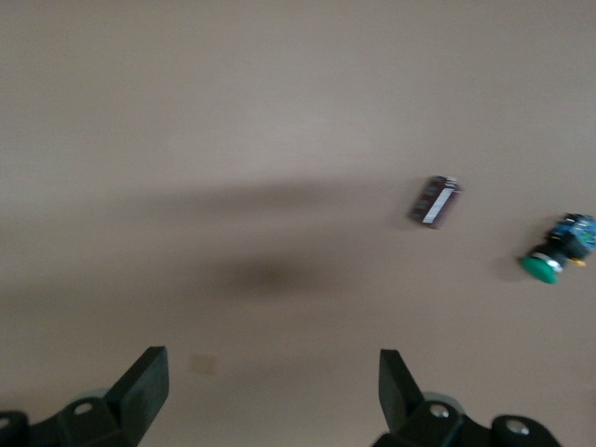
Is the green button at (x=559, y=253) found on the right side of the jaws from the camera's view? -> Yes.
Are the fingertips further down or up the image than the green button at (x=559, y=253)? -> Down.
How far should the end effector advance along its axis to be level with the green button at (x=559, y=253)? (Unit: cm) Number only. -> 22.1
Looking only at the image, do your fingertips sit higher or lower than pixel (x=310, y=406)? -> Higher.
